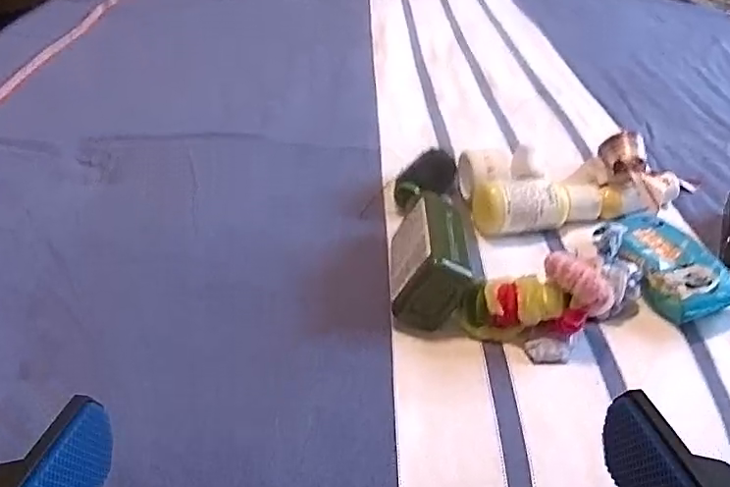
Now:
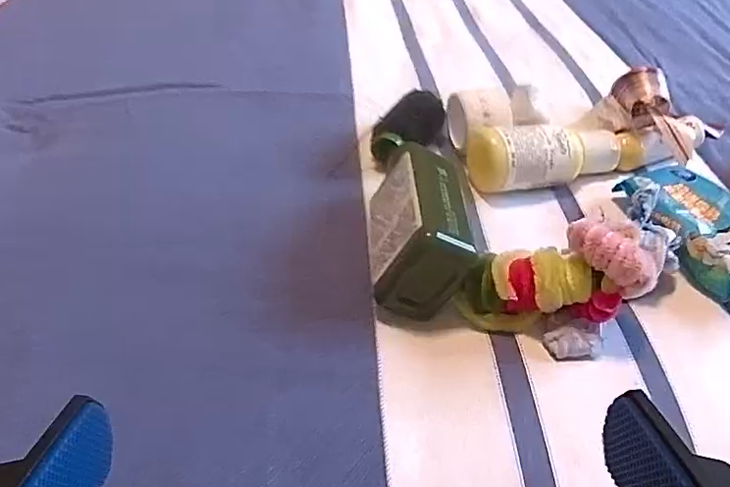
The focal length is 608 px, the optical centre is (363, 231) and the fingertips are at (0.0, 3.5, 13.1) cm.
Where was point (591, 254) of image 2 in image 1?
[562, 279]
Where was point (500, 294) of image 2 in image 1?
[491, 309]
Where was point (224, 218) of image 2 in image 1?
[269, 246]
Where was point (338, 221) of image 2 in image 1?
[364, 252]
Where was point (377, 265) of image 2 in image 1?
[395, 287]
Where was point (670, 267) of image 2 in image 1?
[632, 294]
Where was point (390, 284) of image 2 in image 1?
[404, 300]
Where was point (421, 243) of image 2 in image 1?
[429, 267]
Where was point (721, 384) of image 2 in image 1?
[670, 387]
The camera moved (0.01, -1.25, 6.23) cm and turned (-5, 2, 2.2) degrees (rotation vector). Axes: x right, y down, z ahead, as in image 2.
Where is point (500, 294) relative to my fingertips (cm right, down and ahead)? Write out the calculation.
Same point in image 1: (491, 309)
Lens distortion: small
With the camera's turn undone = (491, 309) rotated by (5, -2, -2.2) degrees = (470, 251)
Shift in y = 251 − 294 = -43 px
Pixels from centre = 251 − 231 = 20 px
Depth = (focal length × move down − pixels from centre × move ahead) ÷ shift = (608 × (-1.25) − 20 × 6.23) ÷ (-43) = (-760 − 124.6) ÷ (-43) = -884.6 ÷ (-43) = 20.6 cm
Right of the camera ≈ 4.8 cm
Down from the camera ≈ 2.2 cm
Offset = (right, down, depth) − fingertips = (4.8, 2.2, 20.6) − (0.0, 3.5, 13.1) = (4.8, -1.3, 7.5) cm
Between the fingers? no
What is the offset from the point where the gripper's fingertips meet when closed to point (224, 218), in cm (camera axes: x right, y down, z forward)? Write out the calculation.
Same point in image 1: (269, 246)
Lens distortion: too large to triangulate
Depth ≈ 27.4 cm
Right of the camera = (x − centre x) × depth ÷ focal length = (224 − 363) × 27.4 ÷ 608 = -6.3 cm
Down from the camera = (y − centre y) × depth ÷ focal length = (218 − 231) × 27.4 ÷ 608 = -0.6 cm
Offset = (right, down, depth) − fingertips = (-6.3, -0.6, 27.4) − (0.0, 3.5, 13.1) = (-6.3, -4.1, 14.3) cm
Between the fingers? no
